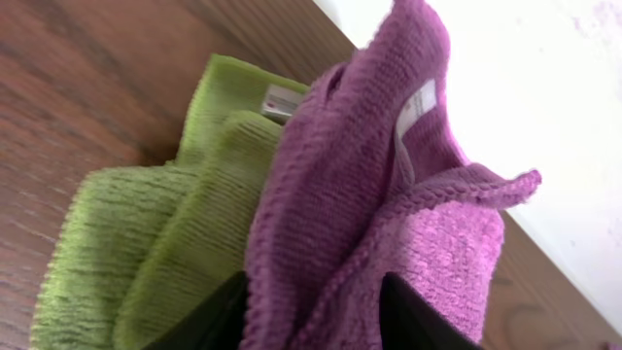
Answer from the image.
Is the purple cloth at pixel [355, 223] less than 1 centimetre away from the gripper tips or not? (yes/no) No.
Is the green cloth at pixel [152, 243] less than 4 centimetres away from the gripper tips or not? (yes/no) No.
